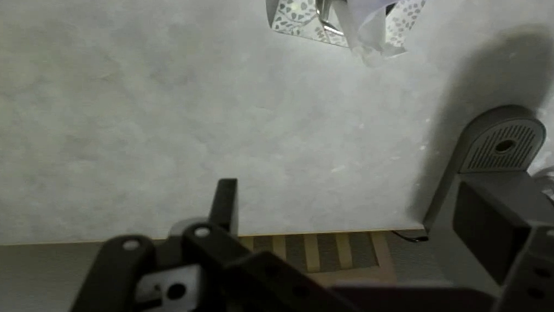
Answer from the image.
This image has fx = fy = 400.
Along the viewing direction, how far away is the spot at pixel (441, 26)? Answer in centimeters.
47.0 centimetres
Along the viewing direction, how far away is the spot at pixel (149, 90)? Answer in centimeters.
51.3 centimetres
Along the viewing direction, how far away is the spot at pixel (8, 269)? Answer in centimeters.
84.5 centimetres
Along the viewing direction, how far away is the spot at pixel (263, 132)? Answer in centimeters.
57.1 centimetres
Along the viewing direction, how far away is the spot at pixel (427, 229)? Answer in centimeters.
72.3 centimetres
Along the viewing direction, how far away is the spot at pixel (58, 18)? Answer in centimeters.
44.3 centimetres
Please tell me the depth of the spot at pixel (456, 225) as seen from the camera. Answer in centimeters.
16.3 centimetres
